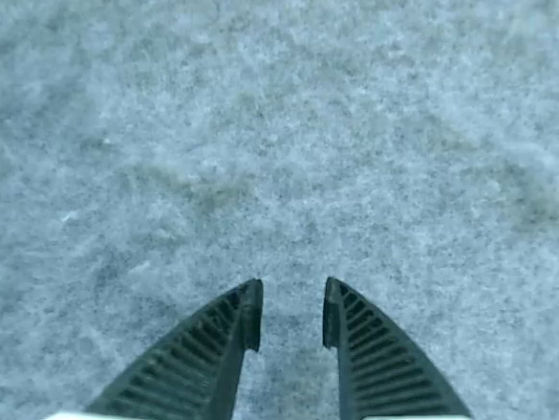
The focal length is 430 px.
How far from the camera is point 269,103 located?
0.473 ft

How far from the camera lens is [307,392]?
131 millimetres

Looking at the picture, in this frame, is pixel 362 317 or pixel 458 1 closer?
pixel 362 317

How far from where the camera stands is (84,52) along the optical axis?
0.152m

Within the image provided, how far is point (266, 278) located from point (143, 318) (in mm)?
40

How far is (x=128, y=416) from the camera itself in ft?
0.253

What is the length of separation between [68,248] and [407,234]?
0.358 ft

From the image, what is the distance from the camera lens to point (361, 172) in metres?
0.139

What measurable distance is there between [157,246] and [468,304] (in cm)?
9.9

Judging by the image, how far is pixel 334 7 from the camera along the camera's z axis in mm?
147

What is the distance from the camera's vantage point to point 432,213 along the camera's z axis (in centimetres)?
13.6

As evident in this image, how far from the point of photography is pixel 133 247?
5.54 inches

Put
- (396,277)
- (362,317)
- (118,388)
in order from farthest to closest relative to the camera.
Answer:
(396,277), (362,317), (118,388)

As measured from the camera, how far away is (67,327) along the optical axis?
139mm

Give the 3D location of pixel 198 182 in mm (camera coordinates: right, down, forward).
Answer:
(-27, -9, 142)

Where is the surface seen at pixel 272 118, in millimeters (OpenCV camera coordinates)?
(-2, -30, 144)

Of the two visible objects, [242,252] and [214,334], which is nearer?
[214,334]

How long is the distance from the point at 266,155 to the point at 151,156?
0.125ft

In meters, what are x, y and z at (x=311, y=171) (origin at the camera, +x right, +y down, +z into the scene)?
(0.010, -0.012, 0.140)

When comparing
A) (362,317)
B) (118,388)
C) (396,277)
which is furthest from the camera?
(396,277)

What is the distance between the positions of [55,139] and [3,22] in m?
0.049

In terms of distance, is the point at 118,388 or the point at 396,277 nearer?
the point at 118,388
